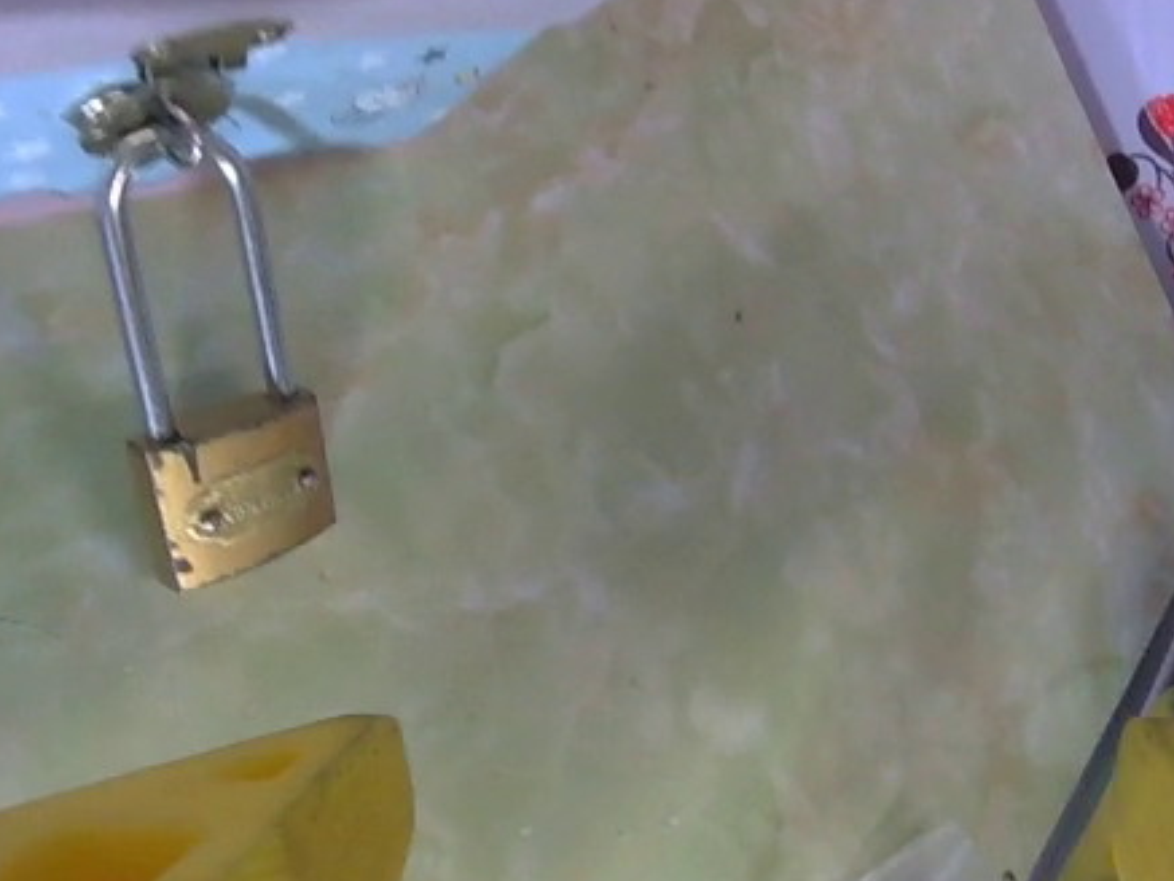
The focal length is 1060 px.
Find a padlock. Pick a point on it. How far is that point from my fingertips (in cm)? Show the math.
Where the fingertips would meet: pixel (758, 702), depth ≈ 9.5 cm
Padlock: pixel (237, 492), depth ≈ 17.2 cm
Ahead = object depth - fingertip depth = 17.2 - 9.5 = 7.7 cm
Right of the fingertips ≈ -8.4 cm
Down from the fingertips ≈ -1.0 cm
Total distance = sqrt(ahead^2 + right^2 + down^2) = sqrt(7.7^2 + (-8.4)^2 + (-1.0)^2) = 11.4 cm
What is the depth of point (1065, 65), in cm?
62.2
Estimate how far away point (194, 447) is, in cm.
16.5
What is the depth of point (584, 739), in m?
0.23
